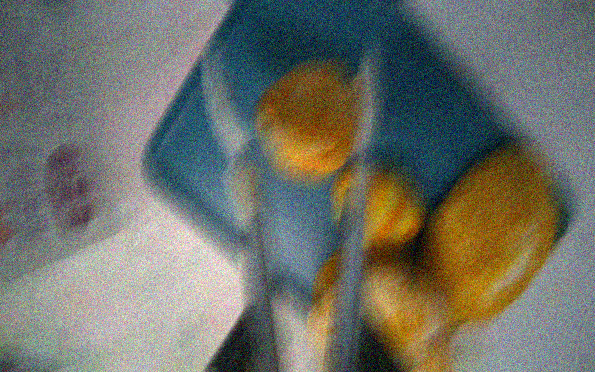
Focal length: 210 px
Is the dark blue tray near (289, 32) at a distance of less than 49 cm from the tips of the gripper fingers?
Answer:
yep
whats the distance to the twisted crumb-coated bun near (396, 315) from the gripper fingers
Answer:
approx. 10.0 cm
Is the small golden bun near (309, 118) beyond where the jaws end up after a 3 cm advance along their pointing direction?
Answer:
yep
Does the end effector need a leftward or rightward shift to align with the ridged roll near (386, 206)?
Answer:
right
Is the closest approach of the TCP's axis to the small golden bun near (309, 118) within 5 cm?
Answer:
nope
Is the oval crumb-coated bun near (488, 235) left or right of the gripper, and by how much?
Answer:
right by 15.3 cm
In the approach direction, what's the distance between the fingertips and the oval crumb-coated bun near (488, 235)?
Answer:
approx. 7.5 cm
